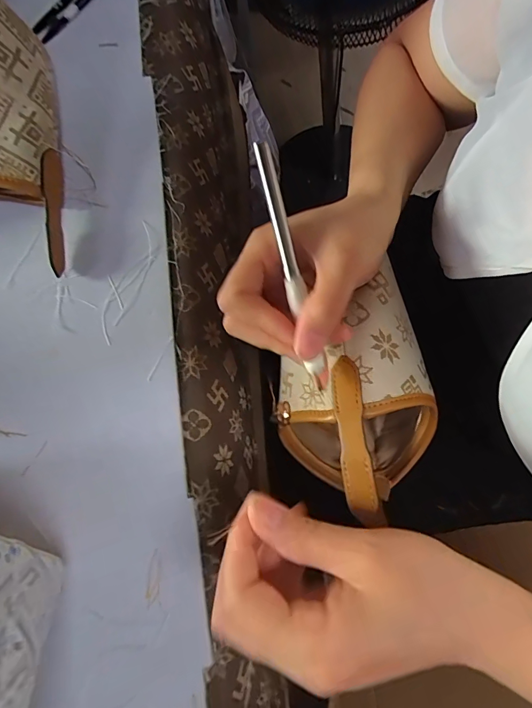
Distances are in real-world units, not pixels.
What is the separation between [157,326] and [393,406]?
0.586 ft

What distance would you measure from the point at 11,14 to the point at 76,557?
385 mm

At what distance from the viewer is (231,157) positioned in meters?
0.44

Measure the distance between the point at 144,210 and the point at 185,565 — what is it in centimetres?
25.8

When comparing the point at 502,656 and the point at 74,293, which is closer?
the point at 502,656

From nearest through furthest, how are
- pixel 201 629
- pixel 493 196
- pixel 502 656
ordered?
pixel 502 656 → pixel 493 196 → pixel 201 629

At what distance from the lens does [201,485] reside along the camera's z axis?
290mm

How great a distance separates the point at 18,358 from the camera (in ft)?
1.07

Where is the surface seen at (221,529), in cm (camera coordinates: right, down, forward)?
(-2.6, 11.8, 28.8)

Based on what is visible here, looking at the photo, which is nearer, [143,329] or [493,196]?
[493,196]

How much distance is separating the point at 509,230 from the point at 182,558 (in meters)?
0.29

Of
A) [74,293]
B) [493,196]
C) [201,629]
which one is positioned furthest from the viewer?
[74,293]

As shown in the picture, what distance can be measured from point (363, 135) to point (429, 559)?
0.29m

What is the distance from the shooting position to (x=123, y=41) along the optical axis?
0.35 meters

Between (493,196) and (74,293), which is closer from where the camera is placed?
(493,196)

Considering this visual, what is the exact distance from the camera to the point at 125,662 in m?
0.28

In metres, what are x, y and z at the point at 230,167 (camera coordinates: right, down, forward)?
(-0.034, -0.206, 0.435)

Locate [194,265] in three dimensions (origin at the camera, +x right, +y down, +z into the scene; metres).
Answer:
(-0.051, -0.071, 0.318)

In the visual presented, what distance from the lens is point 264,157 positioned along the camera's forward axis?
0.21m

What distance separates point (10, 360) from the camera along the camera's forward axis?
12.85 inches

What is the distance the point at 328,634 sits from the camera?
0.535ft

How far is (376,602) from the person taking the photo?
166mm

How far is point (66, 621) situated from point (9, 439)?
4.95 inches
